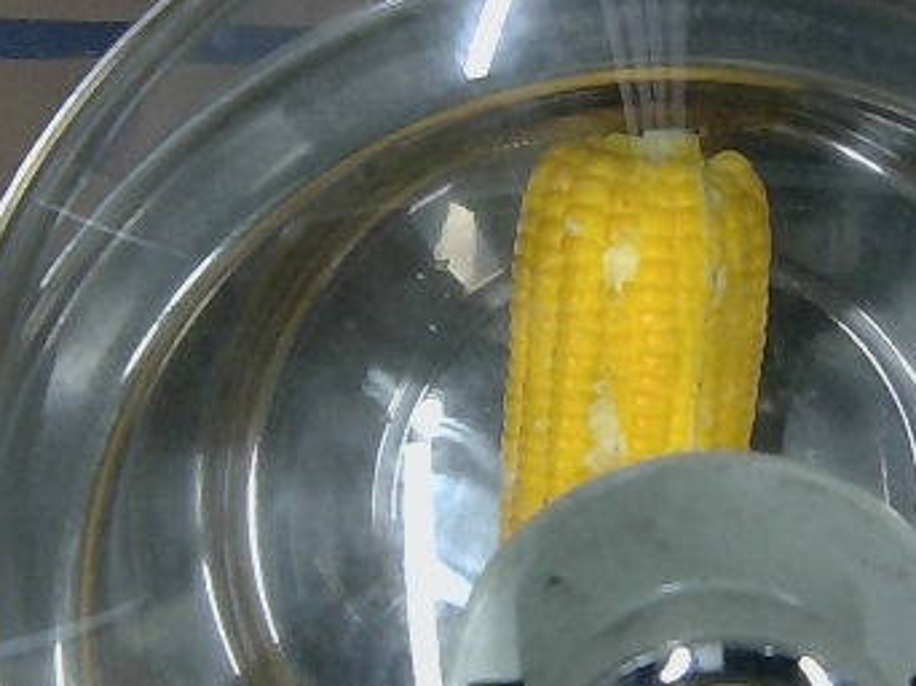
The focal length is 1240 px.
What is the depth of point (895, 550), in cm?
15.9
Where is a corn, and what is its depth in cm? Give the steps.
Pixel: (638, 269)
Opposite edges: (513, 326), (761, 344)
Span in pixels = √((761 - 513)² + (344 - 326)²) = 249 px
Physical span ≈ 4.9 cm
Depth = focal length × physical span / span in pixels = 1240 × 4.9 / 249 = 24.4 cm
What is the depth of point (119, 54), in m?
0.186
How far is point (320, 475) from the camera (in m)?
0.286
